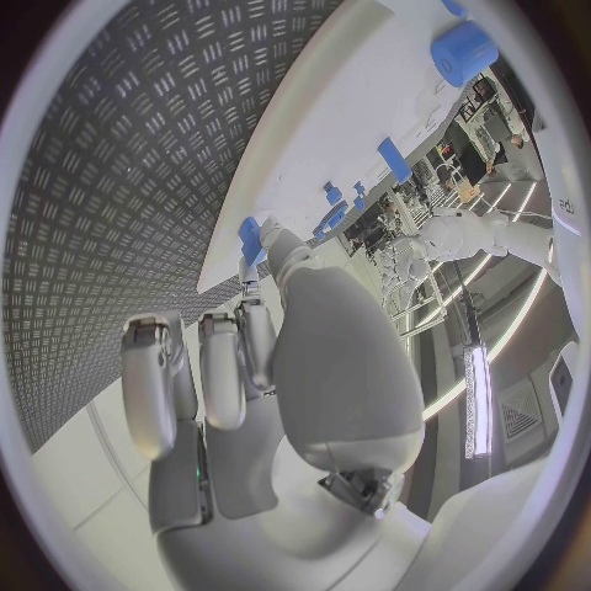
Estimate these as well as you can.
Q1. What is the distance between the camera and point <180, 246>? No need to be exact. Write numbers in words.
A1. Ninety-eight millimetres

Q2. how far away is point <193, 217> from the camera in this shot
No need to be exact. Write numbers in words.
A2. Eighty-eight millimetres

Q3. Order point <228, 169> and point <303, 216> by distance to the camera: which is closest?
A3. Point <228, 169>

